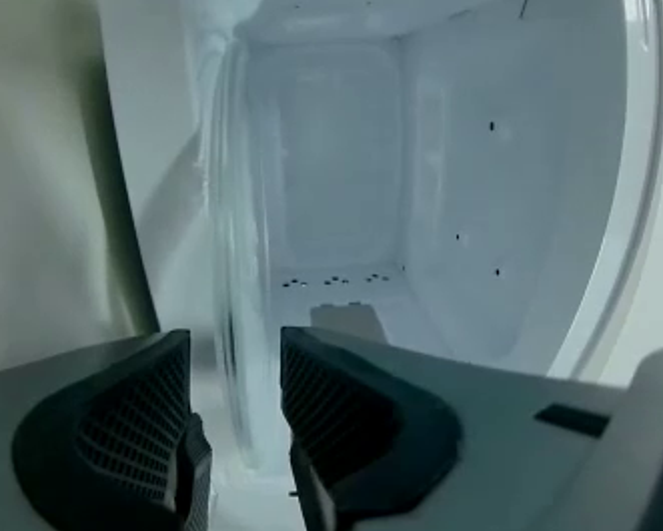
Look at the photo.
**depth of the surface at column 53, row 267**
around 72 mm

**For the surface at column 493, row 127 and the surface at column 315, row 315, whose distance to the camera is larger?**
the surface at column 315, row 315

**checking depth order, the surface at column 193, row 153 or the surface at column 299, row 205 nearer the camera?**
the surface at column 193, row 153

